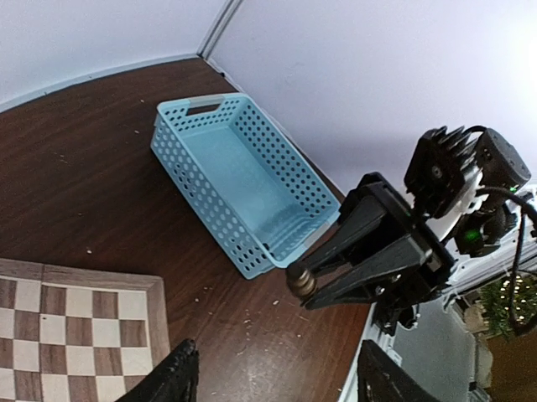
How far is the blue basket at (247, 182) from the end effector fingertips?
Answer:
431 mm
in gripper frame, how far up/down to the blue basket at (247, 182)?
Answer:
down by 78 mm
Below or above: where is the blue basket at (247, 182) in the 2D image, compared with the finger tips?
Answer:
above
